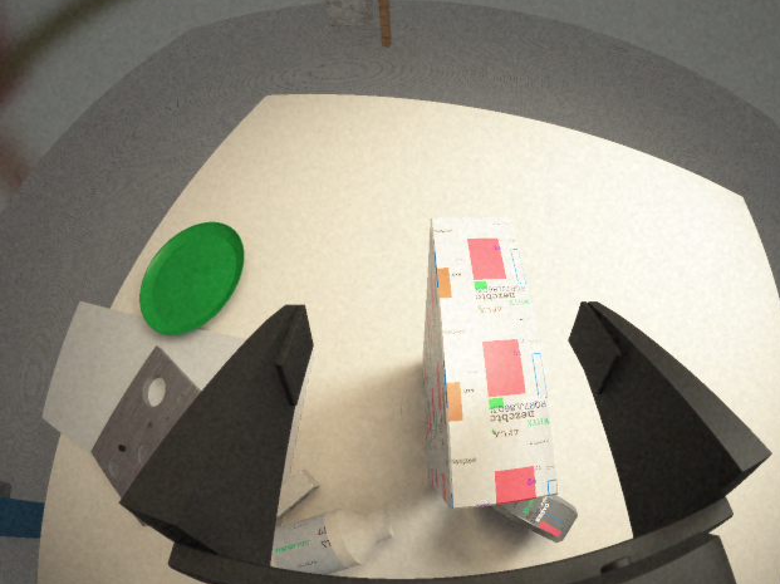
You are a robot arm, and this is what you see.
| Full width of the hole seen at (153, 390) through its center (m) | 0.043 |
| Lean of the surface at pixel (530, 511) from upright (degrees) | 71 |
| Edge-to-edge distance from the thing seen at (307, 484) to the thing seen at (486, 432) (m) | 0.110 |
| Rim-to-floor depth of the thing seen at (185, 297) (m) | 0.011 |
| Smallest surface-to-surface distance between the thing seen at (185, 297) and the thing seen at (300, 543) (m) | 0.256 |
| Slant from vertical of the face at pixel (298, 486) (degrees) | 90 |
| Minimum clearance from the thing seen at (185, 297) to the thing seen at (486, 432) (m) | 0.252 |
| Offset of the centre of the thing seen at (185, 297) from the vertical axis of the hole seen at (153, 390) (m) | 0.172 |
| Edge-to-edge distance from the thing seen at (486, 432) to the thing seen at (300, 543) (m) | 0.052 |
